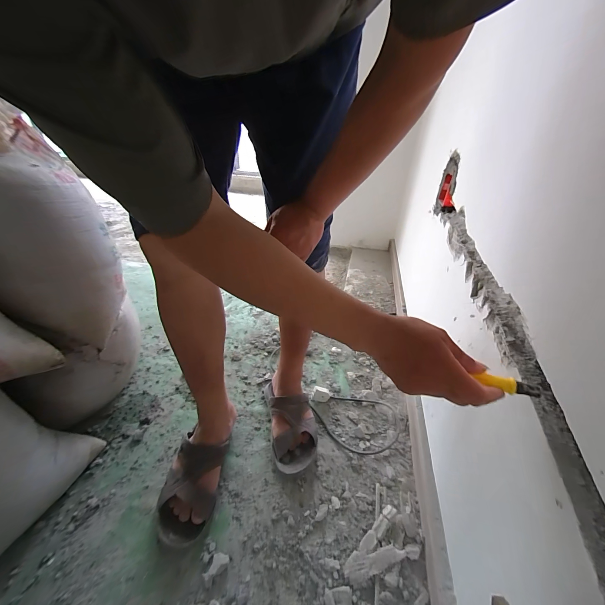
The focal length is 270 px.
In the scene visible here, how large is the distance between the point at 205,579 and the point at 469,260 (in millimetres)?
739

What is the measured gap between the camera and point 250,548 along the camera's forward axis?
1.579 feet

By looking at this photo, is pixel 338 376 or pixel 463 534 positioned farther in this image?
pixel 338 376

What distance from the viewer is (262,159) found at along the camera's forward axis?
490mm

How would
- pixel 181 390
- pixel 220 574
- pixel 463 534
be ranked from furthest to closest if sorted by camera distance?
pixel 181 390, pixel 220 574, pixel 463 534

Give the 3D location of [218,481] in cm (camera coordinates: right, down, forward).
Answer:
(-17.6, 37.4, 56.4)

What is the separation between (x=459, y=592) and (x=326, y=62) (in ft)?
2.534

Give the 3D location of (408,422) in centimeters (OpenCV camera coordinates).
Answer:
(27.1, 30.7, 69.0)

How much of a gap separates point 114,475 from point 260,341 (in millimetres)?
508

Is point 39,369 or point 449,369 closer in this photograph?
point 449,369

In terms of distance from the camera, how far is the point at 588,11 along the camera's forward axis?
30.6cm

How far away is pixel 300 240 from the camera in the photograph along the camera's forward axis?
0.439 metres

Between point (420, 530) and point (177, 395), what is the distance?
0.641m

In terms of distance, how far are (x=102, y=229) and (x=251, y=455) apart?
59.0cm

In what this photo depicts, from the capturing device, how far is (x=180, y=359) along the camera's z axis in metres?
0.531

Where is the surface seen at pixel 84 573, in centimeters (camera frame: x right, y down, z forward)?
(-36.5, 45.4, 45.3)

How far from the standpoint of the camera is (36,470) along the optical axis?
0.488 metres

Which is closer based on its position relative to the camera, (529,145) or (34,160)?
(529,145)

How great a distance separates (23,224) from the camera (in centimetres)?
43.4

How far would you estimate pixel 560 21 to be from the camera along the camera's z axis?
341mm

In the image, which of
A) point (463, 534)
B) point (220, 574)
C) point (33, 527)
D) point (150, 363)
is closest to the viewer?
point (463, 534)

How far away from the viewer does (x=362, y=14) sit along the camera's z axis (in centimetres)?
40.6

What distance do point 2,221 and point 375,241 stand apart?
5.305ft
